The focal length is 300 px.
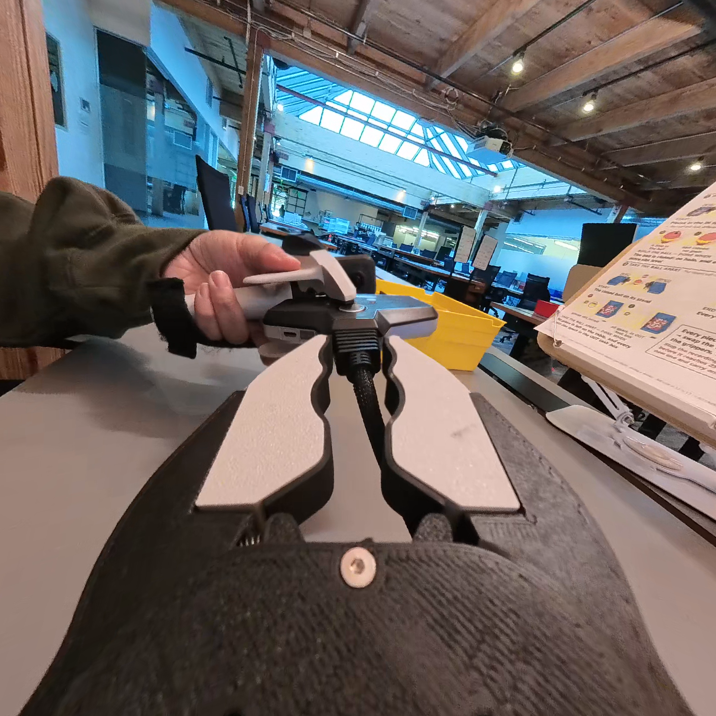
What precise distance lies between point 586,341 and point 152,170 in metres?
6.232

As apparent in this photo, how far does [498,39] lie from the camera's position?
141.61 inches

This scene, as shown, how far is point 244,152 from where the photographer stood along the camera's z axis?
444.4 centimetres

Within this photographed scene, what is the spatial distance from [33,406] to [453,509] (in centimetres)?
29.6

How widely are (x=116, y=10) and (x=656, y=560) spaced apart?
647.5 centimetres

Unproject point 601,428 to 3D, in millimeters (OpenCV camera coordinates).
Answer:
(367, 106, 453)

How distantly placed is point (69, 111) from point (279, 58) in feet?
8.775

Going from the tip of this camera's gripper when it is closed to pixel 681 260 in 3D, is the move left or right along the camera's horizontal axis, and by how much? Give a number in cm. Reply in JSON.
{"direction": "right", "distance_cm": 40.6}

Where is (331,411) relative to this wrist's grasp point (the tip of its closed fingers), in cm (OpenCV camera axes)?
(-2.7, 6.4, 16.8)

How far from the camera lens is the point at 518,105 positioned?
14.225 feet

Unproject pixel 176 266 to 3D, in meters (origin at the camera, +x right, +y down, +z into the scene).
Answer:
(-0.148, -0.074, 0.245)

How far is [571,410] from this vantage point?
1.594ft

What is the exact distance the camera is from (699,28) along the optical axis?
2525mm

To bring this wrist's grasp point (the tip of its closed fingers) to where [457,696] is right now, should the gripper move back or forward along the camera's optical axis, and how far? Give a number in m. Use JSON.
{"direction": "back", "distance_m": 0.107}

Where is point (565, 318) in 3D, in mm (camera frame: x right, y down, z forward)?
(312, -60, 451)

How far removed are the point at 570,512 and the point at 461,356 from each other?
476mm

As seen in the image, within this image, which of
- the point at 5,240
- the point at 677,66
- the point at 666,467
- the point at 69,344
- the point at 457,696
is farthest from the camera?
the point at 677,66

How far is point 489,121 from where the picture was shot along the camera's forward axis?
16.036 ft

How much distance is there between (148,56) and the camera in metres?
4.076

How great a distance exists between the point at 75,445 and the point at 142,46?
616.2 cm

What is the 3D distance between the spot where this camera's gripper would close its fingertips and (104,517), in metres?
0.164

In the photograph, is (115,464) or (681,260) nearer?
(115,464)

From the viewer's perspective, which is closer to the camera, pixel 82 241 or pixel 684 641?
pixel 684 641

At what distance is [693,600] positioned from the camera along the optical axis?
209 mm

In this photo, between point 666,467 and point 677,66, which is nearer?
point 666,467

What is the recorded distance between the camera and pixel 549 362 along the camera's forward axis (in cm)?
268.6

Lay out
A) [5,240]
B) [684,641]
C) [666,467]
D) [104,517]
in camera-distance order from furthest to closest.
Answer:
[666,467], [5,240], [684,641], [104,517]
